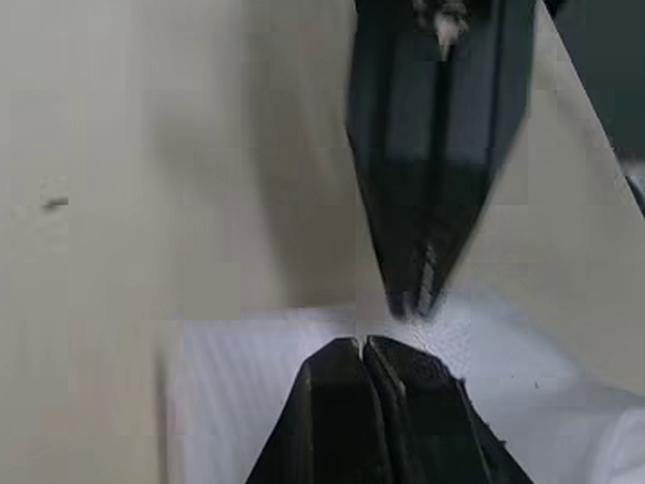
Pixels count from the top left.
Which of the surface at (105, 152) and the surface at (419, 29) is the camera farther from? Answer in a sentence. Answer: It's the surface at (105, 152).
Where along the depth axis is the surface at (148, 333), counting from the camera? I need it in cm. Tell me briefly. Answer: 16.1 cm.
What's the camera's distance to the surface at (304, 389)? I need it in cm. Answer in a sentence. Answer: It's 7.6 cm away.
